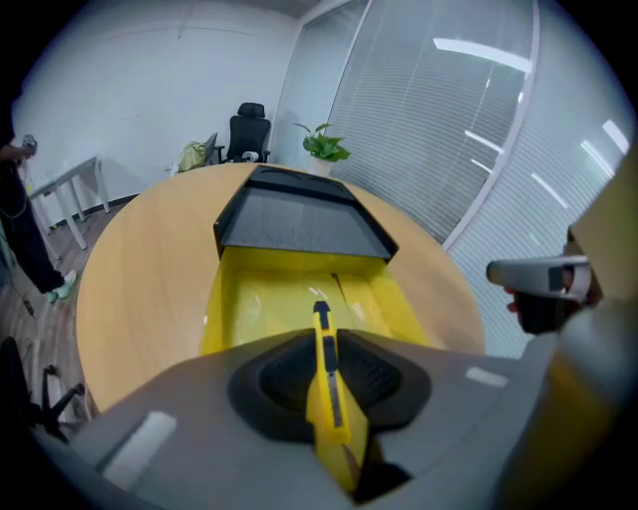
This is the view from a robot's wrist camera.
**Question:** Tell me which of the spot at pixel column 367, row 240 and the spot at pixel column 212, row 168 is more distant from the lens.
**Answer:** The spot at pixel column 212, row 168.

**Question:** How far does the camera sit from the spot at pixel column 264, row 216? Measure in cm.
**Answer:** About 17.6 cm.

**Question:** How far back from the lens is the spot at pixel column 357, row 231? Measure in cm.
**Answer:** About 21.3 cm.

